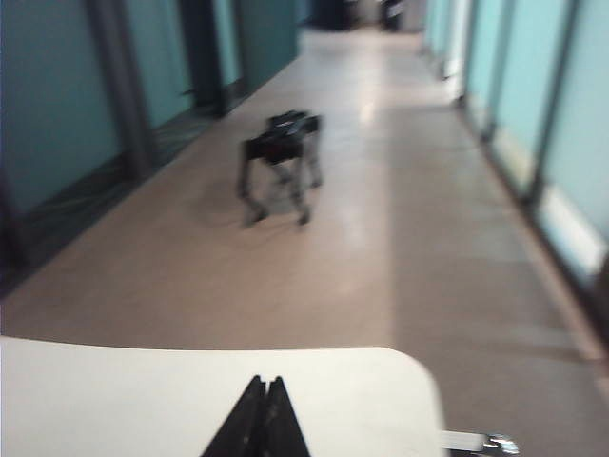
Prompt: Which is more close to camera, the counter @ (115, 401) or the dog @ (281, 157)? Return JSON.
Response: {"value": "counter"}

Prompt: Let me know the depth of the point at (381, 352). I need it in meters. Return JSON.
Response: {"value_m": 0.451}

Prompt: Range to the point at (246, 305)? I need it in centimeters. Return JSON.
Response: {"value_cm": 168.6}

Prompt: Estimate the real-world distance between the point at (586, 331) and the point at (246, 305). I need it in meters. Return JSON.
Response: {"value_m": 1.244}

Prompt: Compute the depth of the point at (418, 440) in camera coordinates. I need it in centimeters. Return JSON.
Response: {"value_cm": 36.4}

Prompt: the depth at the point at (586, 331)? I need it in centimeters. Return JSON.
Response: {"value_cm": 155.2}

